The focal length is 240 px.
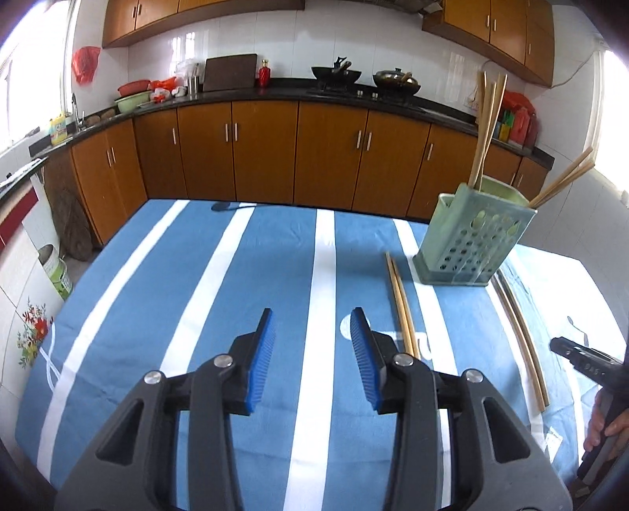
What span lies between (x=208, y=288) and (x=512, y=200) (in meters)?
0.404

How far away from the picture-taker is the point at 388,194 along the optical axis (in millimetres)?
1420

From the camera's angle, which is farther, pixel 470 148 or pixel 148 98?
pixel 148 98

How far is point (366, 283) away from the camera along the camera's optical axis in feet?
0.923

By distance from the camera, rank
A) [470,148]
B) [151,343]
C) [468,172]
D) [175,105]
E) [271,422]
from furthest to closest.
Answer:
[468,172] > [470,148] > [175,105] > [151,343] > [271,422]

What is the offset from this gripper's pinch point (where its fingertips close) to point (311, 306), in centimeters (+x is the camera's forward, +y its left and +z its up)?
(11.8, 0.2, -1.7)

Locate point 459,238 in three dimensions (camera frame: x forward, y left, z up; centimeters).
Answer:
(23.6, -16.4, 2.0)

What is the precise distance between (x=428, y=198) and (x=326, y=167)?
0.689m

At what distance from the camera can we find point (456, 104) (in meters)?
1.386

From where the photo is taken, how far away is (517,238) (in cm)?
22.9

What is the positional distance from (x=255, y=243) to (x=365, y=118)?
1135mm

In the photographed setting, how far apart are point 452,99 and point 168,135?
81.45 inches

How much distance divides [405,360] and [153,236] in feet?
1.201

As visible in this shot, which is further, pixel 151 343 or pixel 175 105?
pixel 175 105

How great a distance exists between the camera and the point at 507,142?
1274 mm

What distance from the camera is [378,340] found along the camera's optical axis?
8.9cm

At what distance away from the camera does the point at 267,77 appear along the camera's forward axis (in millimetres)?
1341

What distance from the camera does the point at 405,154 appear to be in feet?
4.056

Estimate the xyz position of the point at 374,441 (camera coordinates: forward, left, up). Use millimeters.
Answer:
(147, -48, -148)

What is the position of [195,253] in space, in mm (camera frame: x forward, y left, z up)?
(291, 155, 4)

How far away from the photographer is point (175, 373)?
0.171 m

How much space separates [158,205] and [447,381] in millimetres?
474

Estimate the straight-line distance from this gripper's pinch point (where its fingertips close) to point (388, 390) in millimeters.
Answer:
69

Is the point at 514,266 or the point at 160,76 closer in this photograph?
the point at 514,266

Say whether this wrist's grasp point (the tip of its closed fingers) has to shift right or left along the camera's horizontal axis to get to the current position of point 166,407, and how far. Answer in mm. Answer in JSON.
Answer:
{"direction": "left", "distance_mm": 48}

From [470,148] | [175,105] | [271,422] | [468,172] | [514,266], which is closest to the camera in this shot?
[271,422]

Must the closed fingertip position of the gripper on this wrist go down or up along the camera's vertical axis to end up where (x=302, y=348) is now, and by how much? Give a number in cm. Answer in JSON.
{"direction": "down", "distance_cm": 4.9}
